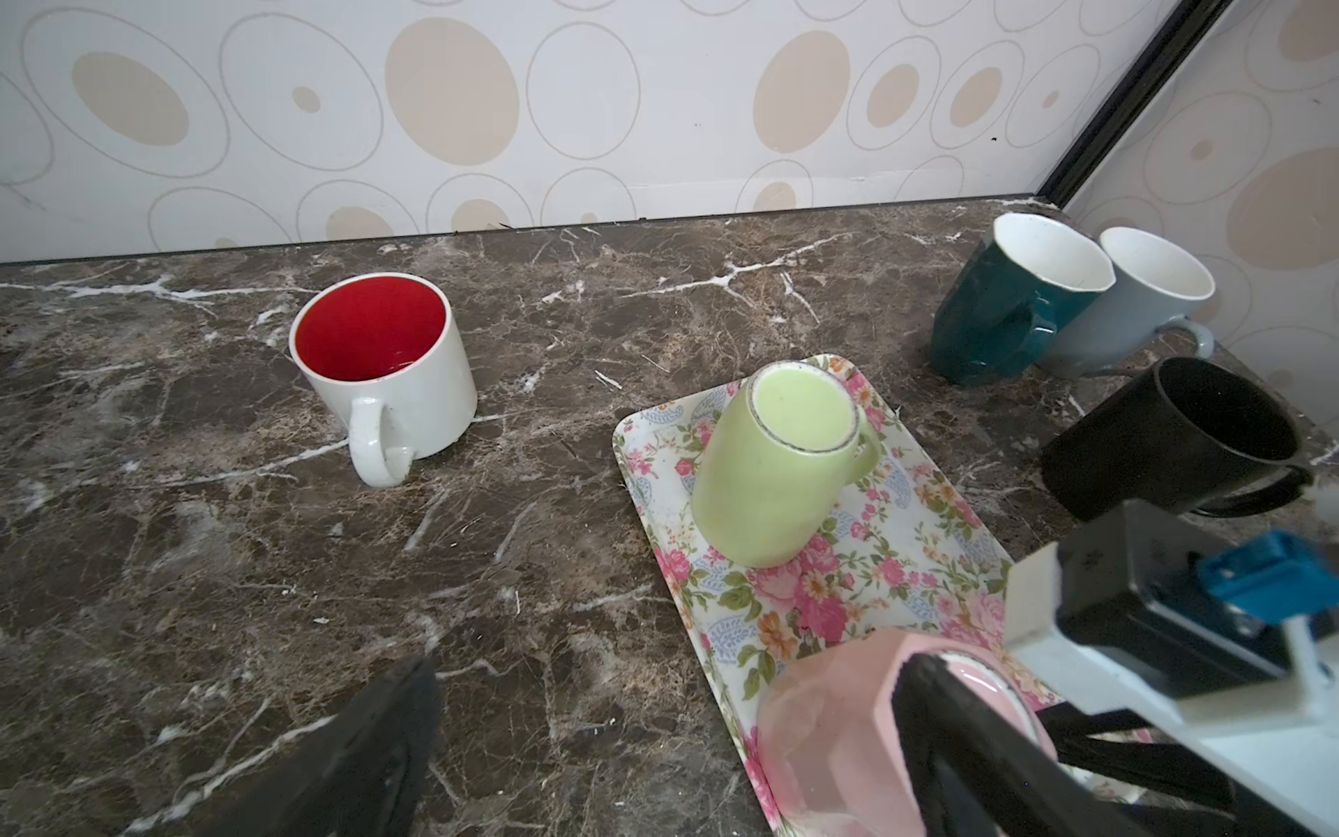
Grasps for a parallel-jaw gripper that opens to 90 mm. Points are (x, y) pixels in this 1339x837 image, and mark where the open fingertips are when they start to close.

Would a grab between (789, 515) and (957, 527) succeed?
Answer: No

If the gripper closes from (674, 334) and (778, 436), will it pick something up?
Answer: No

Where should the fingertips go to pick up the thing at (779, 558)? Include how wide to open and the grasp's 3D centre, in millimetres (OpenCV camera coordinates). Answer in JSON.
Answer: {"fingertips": [[709, 407], [858, 499]], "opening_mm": 90, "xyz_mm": [63, 17, 252]}

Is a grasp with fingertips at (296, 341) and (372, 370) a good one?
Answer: Yes

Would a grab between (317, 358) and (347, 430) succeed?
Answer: No

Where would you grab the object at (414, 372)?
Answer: [[312, 402], [471, 352]]

